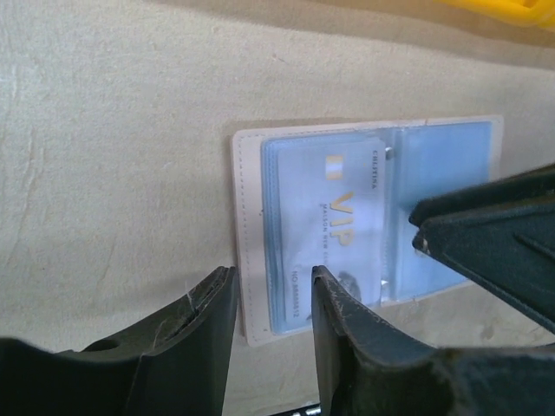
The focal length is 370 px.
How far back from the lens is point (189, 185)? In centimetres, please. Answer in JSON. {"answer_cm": 15.8}
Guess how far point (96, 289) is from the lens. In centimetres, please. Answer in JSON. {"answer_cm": 15.5}
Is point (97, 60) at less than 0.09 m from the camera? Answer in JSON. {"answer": false}
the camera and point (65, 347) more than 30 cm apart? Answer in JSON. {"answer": false}
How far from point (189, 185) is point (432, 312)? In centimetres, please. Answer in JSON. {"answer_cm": 17.0}
